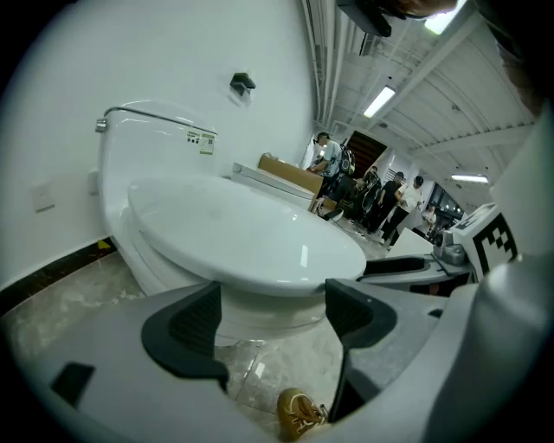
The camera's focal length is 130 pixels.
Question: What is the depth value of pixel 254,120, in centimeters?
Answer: Estimated at 106.4 cm.

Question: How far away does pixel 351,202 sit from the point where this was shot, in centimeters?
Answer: Roughly 351.4 cm from the viewpoint.

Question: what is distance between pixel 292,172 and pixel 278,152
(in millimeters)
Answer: roughly 768 mm

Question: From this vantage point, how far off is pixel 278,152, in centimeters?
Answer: 204.3 cm or so.

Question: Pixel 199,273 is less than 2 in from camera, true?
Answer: No.

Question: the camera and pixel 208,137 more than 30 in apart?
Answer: No.

